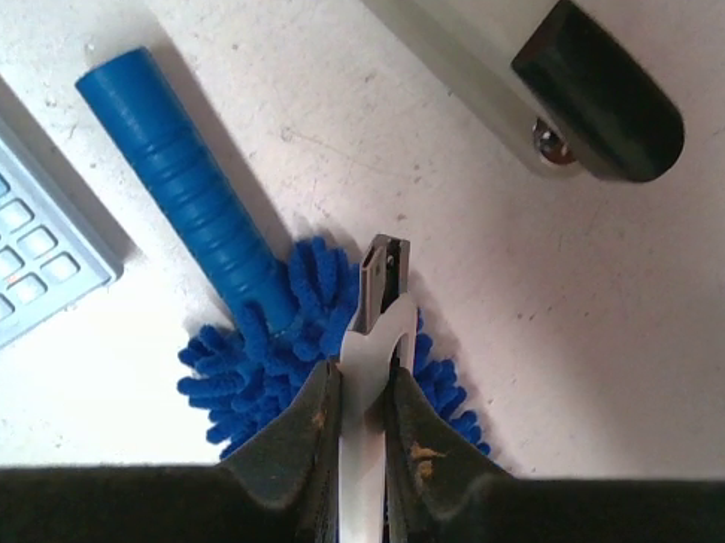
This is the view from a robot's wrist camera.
Taking its longest dimension, the ribbed blue handle near (x=127, y=91) measures about 100mm.
Measured across, the ribbed blue handle near (x=127, y=91) comes to 23mm.
